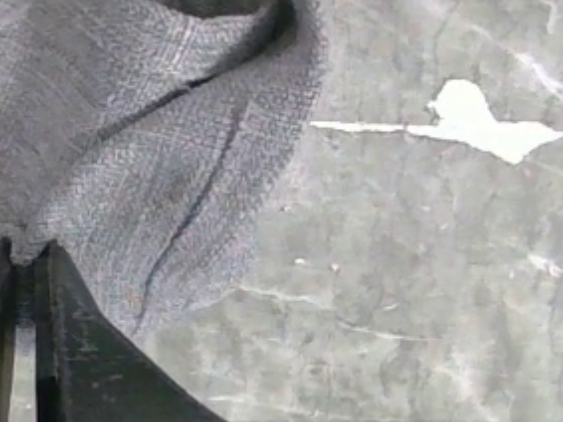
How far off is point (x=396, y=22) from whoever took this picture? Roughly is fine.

Estimated at 0.19 metres.

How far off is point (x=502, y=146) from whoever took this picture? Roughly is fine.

Estimated at 0.21 metres.

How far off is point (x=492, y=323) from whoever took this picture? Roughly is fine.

Estimated at 0.23 metres.

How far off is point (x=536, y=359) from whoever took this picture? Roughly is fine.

Estimated at 0.24 metres.

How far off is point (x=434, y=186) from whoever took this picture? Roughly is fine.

Estimated at 0.21 metres.

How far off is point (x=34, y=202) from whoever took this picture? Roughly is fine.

Estimated at 0.15 metres.

